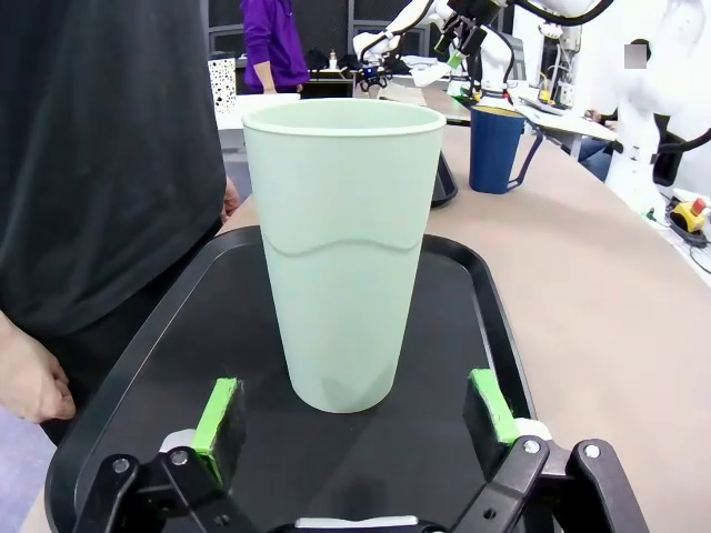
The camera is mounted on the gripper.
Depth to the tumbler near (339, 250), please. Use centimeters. 15.6cm
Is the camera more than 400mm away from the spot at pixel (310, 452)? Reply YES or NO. NO
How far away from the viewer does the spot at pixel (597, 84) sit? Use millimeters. 3298mm
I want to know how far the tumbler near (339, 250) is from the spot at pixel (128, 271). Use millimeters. 282mm
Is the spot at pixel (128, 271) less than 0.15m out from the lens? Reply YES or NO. NO
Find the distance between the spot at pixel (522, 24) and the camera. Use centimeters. 321.0cm
